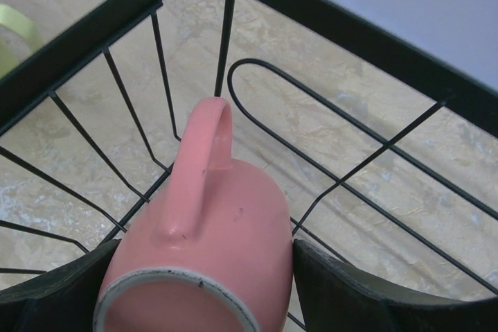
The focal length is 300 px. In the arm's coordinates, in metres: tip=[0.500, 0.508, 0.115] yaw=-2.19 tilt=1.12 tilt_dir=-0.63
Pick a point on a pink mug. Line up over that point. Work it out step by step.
Pink mug: pixel (198, 278)
Where the gripper would land: (208, 243)
Gap right in the picture ~ -0.004 m
Gap up in the picture ~ -0.019 m
Picture right, in the arm's axes = (cos(yaw), sin(yaw)) = (cos(-2.19), sin(-2.19)) = (-0.580, -0.814)
Picture up, in the arm's axes = (-sin(yaw), cos(yaw)) = (0.814, -0.580)
Move = gap right * picture right + gap up * picture up = -0.004 * (-0.580, -0.814) + (-0.019) * (0.814, -0.580) = (-0.013, 0.014) m
New position = tip + move = (0.500, 0.508) + (-0.013, 0.014) = (0.487, 0.522) m
Distance to move = sqrt((-0.013)**2 + 0.014**2) = 0.019 m
Lined up before moving (within 0.02 m)? 0.019 < 0.02, so yes
